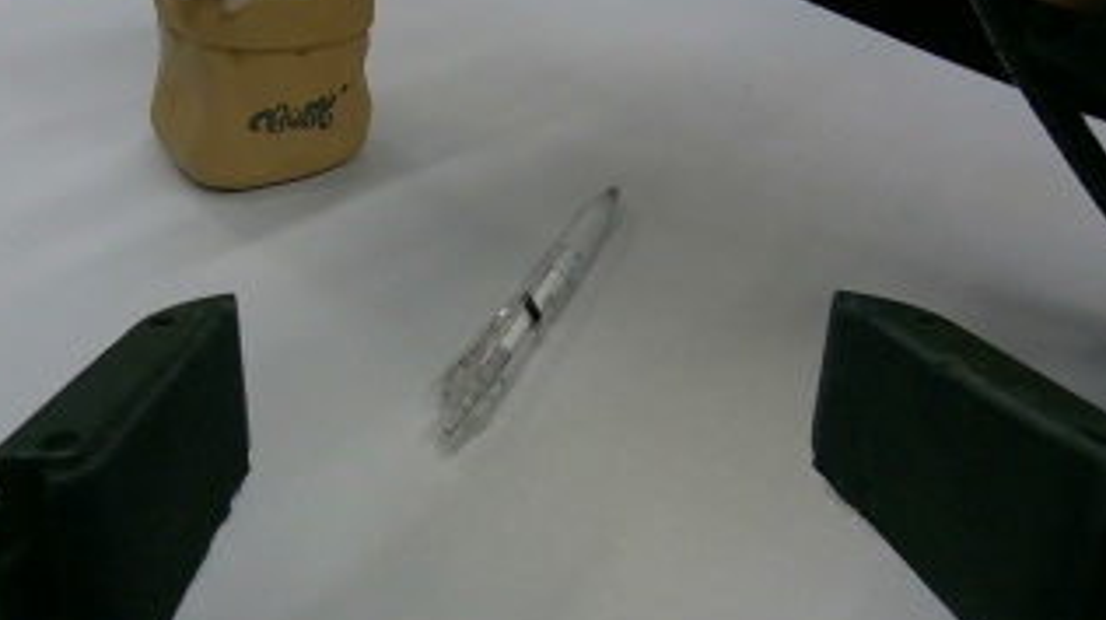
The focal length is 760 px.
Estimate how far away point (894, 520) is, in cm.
8.5
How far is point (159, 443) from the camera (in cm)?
7.5
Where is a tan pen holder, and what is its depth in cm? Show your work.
Pixel: (257, 89)
Edge pixels: (162, 57), (365, 57)
Size in the image = 365 − 162 = 203 px
Actual size ≈ 7.1 cm
Distance = focal length × actual size / size in the image = 760 × 7.1 / 203 = 26.6 cm
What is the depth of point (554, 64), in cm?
40.5
